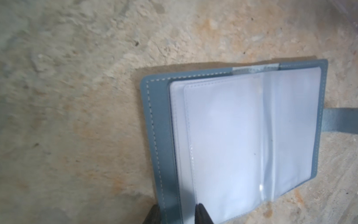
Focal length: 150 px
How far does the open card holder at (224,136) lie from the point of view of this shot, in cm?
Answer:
10.0 centimeters.
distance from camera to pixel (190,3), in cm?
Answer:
9.1 centimeters.
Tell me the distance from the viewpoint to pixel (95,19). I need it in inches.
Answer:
2.9 inches.
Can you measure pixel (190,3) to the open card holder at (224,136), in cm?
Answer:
7.9 centimeters.
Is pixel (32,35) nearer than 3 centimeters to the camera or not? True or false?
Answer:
False.
